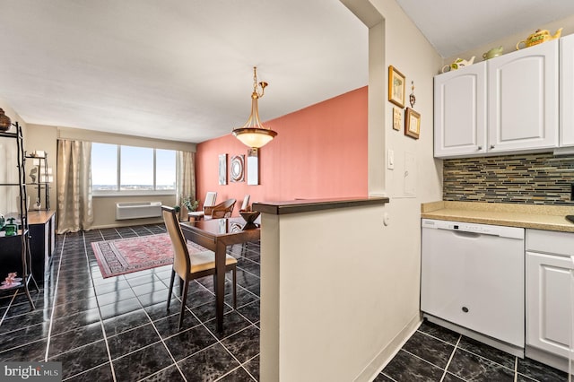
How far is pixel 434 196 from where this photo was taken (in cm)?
216

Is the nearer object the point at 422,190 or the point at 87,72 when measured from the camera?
the point at 422,190

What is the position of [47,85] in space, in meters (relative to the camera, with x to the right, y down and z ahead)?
(-2.96, -1.30, 2.95)

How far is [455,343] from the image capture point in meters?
1.64

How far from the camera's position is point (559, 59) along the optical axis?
1.56 meters

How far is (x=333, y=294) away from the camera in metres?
1.09

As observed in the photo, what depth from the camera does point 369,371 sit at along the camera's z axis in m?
1.34

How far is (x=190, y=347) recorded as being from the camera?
5.19 ft

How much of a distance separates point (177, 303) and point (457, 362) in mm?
2167

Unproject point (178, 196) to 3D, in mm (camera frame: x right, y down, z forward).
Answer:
(-3098, 167, 6852)

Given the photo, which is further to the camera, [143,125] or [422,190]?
[143,125]

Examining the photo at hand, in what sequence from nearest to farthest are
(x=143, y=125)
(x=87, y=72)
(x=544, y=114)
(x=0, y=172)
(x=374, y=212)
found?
(x=374, y=212) → (x=544, y=114) → (x=87, y=72) → (x=0, y=172) → (x=143, y=125)

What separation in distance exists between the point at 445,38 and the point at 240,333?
9.24ft

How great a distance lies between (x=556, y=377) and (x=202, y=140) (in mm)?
6919

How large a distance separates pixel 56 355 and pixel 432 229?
2.68 m

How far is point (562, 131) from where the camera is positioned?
5.15ft

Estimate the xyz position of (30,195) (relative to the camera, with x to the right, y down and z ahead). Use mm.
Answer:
(-4976, 78, 4645)

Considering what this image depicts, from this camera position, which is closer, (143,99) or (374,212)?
(374,212)

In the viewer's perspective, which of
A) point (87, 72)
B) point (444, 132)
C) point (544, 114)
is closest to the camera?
point (544, 114)

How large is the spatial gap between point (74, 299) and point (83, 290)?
20 centimetres

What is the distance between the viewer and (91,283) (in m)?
2.57

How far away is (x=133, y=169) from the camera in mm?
6258

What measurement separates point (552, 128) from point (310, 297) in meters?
1.98
